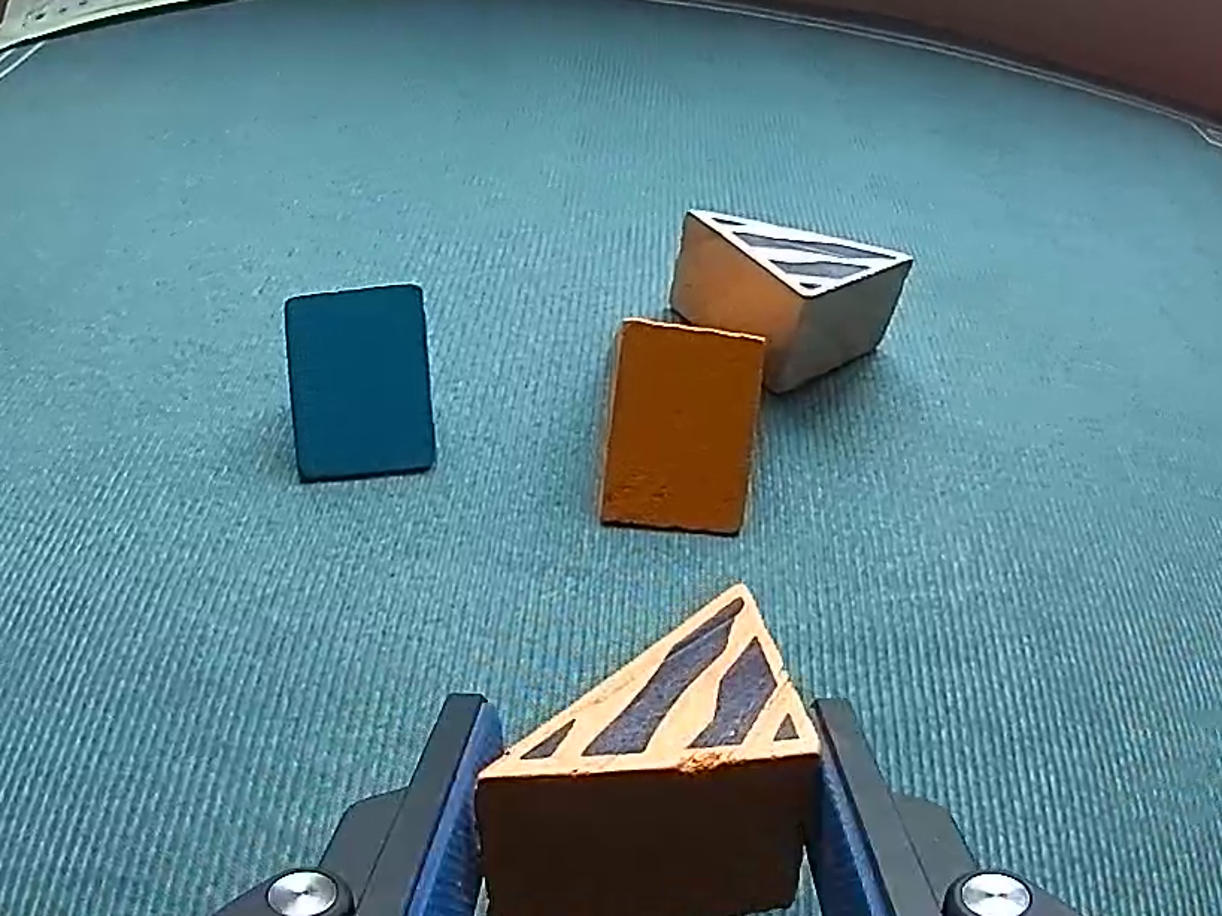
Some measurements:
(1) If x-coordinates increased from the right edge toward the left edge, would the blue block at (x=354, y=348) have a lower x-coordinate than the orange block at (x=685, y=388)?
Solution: No
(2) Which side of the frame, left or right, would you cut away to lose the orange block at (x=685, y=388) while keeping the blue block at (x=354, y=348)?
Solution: Right
